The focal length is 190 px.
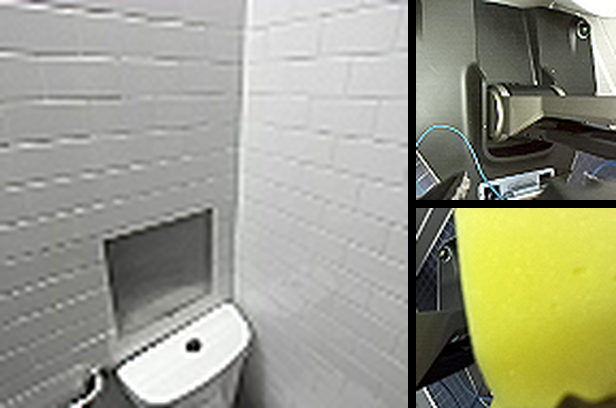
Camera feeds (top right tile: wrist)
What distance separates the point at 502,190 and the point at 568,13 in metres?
0.551

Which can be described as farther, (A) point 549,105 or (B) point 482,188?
(B) point 482,188

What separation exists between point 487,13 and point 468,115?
0.973ft

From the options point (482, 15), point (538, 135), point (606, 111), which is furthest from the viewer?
point (482, 15)

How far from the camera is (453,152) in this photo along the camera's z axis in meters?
0.406

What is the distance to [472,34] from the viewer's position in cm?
45.9

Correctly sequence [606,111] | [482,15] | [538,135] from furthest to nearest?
[482,15], [538,135], [606,111]

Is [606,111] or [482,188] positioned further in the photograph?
[482,188]

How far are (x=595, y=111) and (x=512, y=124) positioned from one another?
15.9 centimetres

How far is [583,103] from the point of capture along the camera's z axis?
0.251 metres

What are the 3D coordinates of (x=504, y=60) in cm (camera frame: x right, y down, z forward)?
(-3.4, -11.2, 54.5)

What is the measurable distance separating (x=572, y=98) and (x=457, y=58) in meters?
0.287

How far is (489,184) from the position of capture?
435 mm

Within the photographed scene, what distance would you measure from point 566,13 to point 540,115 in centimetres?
44.3

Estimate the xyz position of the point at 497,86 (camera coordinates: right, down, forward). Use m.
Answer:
(-0.040, -0.030, 0.412)

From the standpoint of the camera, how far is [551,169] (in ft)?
1.749

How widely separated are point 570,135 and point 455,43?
323 millimetres

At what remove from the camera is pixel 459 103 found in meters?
0.429

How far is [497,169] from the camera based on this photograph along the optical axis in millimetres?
461

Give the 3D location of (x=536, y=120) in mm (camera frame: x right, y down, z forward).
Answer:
(32, 33, 317)

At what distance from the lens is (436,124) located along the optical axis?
1.304 ft

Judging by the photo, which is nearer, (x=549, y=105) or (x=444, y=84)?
(x=549, y=105)

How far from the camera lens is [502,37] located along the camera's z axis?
549 mm
